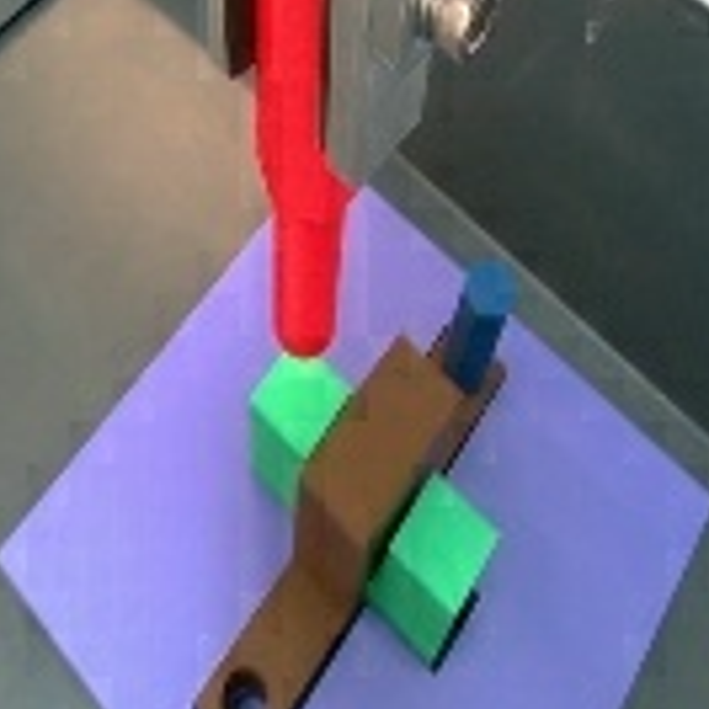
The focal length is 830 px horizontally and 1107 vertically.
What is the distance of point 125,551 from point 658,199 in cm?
28.2

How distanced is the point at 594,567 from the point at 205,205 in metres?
0.264

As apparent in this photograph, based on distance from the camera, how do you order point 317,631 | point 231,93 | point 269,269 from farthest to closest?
point 231,93 > point 269,269 > point 317,631

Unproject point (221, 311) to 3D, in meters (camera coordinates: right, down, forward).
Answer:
(-0.067, -0.016, 0.411)

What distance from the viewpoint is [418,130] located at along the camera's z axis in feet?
1.665

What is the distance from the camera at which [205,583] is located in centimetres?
36.4

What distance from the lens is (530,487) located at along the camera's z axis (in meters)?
0.395

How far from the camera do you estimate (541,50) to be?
1.380ft

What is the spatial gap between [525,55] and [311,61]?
31.5cm

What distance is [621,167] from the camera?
1.391ft

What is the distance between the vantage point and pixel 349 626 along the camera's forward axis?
1.204ft

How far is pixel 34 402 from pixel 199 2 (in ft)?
0.799

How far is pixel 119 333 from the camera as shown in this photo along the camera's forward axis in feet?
1.516

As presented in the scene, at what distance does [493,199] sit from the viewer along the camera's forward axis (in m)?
0.496

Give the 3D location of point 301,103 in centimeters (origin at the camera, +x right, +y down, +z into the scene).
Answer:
(-0.9, -3.3, 14.3)

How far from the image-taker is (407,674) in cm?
36.0

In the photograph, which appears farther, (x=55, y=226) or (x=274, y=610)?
(x=55, y=226)

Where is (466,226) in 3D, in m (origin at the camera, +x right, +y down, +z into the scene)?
(0.067, -0.059, 0.514)

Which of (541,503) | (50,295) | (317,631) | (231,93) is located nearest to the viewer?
(317,631)

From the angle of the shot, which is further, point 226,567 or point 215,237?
point 215,237

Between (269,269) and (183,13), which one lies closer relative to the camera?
(269,269)

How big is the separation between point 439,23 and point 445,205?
1.345 feet

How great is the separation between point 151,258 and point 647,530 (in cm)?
28.3
